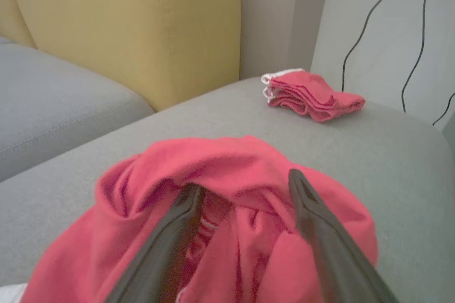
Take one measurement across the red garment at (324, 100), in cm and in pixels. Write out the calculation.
Physical size ~ 17.0 cm
Endpoints: (269, 82), (355, 110)
Size in pixels = sqrt((355 - 269)**2 + (110 - 82)**2) = 90 px
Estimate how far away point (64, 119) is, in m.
0.425
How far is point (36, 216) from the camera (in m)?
0.197
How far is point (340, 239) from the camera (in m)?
0.068
